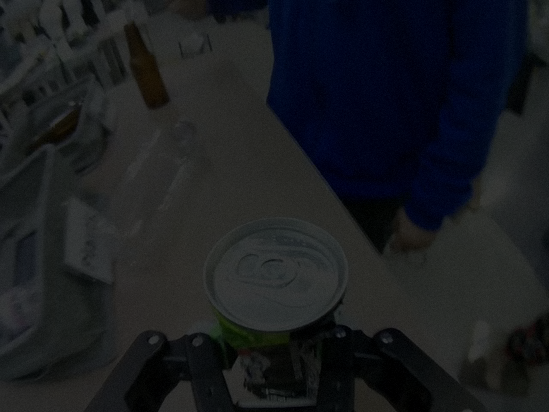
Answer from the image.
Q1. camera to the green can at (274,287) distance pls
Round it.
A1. roughly 11 centimetres

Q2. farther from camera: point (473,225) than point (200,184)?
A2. yes

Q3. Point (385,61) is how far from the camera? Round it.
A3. roughly 36 centimetres

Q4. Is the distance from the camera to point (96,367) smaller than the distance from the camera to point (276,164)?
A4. yes

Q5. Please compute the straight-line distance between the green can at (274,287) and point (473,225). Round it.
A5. roughly 155 centimetres

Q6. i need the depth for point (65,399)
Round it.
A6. roughly 25 centimetres

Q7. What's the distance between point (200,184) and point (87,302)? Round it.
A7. roughly 22 centimetres

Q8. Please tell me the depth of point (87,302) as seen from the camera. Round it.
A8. roughly 29 centimetres

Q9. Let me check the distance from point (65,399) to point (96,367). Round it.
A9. roughly 7 centimetres

